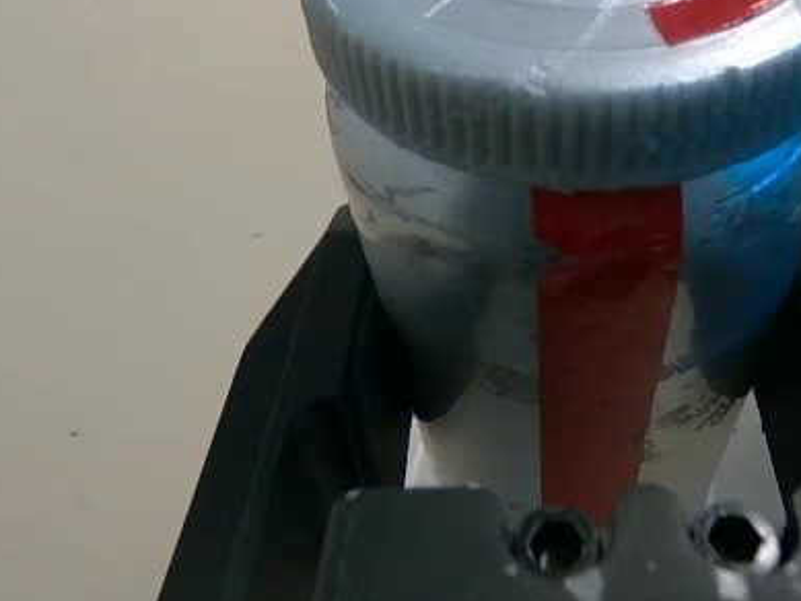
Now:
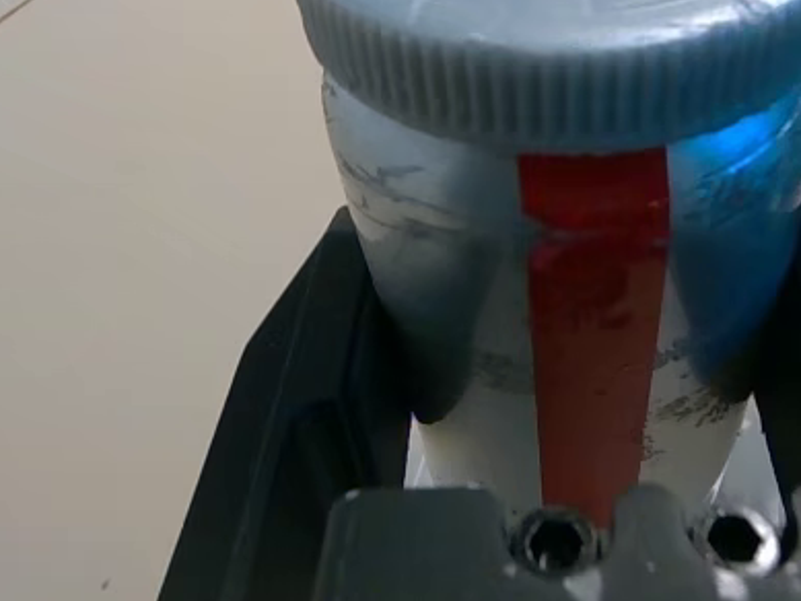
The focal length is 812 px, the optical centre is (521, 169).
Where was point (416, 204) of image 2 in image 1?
moved
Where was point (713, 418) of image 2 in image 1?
on the gripper
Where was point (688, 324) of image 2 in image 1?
on the gripper
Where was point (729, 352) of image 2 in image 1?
on the gripper
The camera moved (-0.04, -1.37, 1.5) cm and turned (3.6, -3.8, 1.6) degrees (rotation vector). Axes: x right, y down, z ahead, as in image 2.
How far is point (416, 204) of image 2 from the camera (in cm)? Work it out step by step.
Match in image 1: it moved, so can't triangulate
Estimated depth ~ 7.3 cm
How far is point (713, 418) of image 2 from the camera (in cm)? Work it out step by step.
Match in image 1: it moves with the camera, so can't triangulate
Estimated depth ~ 9.6 cm
